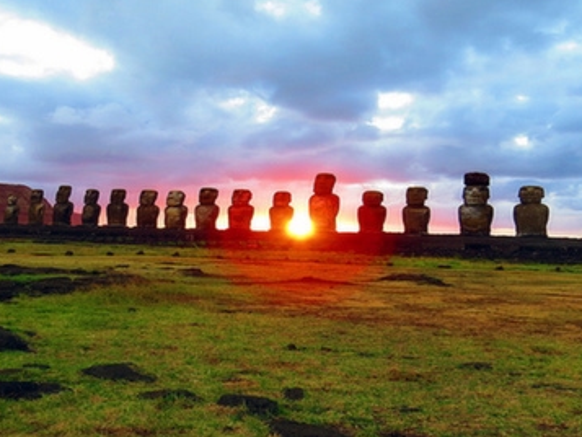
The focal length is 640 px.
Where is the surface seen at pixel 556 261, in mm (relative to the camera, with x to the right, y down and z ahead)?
(11885, 1942, 28459)

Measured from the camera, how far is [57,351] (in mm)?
7372

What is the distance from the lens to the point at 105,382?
601 cm

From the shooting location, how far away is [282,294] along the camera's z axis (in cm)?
1375

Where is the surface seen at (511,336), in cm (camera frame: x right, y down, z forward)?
(312, 168, 905)

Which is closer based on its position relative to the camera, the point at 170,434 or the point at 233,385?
the point at 170,434

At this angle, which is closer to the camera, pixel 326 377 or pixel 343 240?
pixel 326 377

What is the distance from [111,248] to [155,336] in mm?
26148

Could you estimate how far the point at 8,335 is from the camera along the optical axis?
7730mm

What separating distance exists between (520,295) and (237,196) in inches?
1075

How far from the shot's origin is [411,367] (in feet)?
22.8

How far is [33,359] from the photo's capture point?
6.87 m

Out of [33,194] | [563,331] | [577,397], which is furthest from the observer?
[33,194]

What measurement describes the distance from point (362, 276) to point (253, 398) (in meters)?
14.3

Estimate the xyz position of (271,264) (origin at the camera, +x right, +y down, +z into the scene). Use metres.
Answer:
(-0.71, 1.72, 23.70)

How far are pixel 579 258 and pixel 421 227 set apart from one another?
317 inches

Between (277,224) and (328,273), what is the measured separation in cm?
1766

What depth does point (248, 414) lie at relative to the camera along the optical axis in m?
5.13

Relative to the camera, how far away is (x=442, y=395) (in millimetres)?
5858

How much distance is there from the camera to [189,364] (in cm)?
687

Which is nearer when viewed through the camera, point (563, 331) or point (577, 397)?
point (577, 397)

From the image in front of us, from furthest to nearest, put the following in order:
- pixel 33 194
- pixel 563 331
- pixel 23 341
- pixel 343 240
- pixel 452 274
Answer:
pixel 33 194 > pixel 343 240 > pixel 452 274 > pixel 563 331 > pixel 23 341

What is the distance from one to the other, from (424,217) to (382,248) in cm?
297
